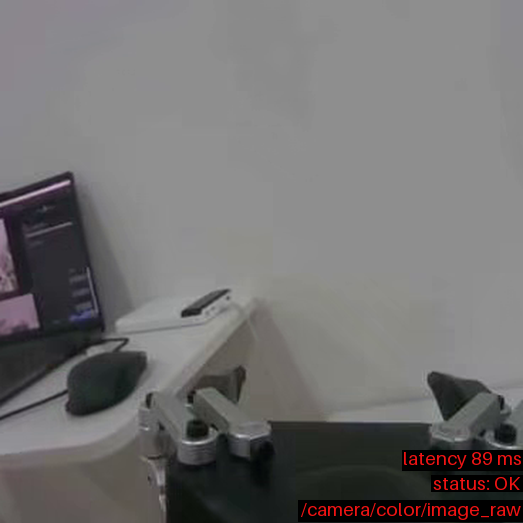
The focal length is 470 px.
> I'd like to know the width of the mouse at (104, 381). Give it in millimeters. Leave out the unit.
81
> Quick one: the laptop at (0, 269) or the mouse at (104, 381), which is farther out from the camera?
laptop
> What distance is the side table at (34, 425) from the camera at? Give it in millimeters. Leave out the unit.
443
